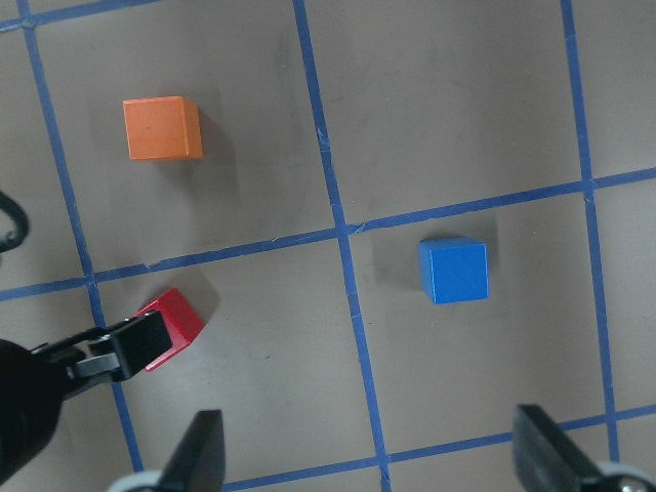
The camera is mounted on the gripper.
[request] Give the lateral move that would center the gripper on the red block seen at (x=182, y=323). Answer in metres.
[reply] I'd say 0.144 metres left.
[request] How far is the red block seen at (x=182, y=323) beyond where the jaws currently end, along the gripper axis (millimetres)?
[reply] 261 millimetres more.
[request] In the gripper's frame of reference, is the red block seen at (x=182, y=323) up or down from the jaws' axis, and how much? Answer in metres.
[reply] You'd move 0.035 metres down.
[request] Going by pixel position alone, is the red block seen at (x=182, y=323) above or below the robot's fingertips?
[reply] The red block seen at (x=182, y=323) appears above the robot's fingertips in the 2D image.
